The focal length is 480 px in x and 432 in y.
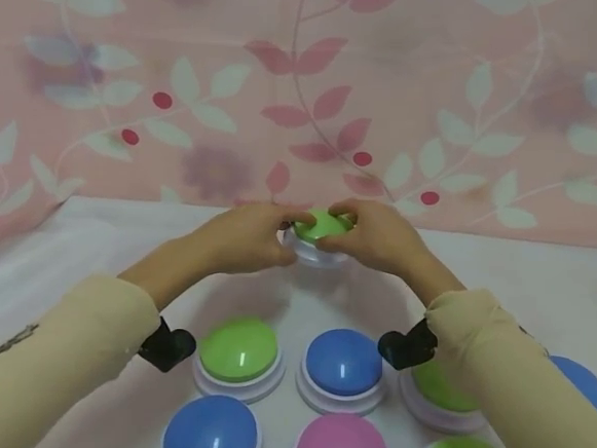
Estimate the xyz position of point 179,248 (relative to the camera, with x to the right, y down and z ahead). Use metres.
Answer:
(-0.092, 0.021, 0.386)

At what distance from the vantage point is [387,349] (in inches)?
16.24

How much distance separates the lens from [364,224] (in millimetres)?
466

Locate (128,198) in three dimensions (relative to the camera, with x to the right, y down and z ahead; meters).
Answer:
(-0.236, -0.041, 0.684)

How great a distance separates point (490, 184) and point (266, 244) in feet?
1.096

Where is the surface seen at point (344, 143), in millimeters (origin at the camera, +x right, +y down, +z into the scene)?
(57, -110, 585)

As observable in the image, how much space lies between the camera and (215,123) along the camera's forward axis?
1.930ft

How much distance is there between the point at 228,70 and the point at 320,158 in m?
0.163

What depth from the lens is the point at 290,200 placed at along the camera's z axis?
0.654 meters

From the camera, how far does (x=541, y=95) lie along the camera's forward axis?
50.7 centimetres

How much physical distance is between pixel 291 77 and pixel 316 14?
0.084m

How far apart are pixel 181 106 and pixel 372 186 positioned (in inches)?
10.50

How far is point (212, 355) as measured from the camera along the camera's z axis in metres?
0.488

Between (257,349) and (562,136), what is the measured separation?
1.417 feet

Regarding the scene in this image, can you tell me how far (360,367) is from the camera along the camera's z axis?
0.472 metres

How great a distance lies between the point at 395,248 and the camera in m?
0.427

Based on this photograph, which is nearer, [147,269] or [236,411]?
[147,269]

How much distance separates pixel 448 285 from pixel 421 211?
0.859ft

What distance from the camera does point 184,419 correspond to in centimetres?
41.4
